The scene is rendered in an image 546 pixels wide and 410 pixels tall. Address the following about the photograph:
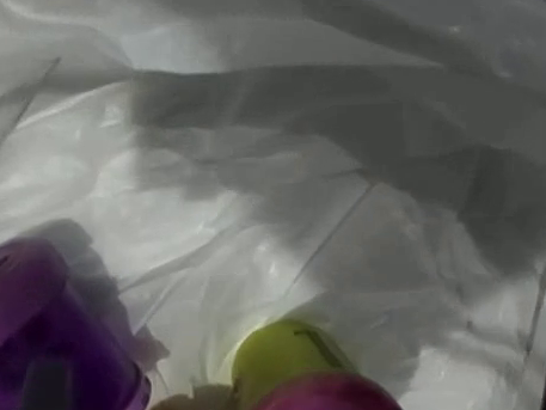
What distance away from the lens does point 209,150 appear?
0.261 m

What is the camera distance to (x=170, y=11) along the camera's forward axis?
195mm

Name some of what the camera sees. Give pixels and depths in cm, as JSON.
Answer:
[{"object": "purple jar", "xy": [45, 336], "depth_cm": 23.4}]

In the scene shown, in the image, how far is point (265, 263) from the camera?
0.277 m

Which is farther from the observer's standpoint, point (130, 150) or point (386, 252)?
point (386, 252)

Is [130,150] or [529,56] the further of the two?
[130,150]

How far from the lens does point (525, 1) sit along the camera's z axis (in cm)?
18.5

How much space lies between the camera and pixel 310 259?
279 millimetres

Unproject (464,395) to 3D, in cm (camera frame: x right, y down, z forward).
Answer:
(6.4, 6.4, 30.4)

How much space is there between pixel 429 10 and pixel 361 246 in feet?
0.350

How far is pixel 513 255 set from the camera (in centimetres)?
29.0

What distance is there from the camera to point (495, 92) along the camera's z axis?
0.754ft

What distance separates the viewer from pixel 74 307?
0.242 m

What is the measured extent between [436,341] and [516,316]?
26 millimetres

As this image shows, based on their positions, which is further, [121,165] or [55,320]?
[121,165]

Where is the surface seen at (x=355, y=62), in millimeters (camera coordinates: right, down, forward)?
(17, -31, 202)

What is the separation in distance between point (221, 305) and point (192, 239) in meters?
0.024

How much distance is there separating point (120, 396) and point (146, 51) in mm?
103
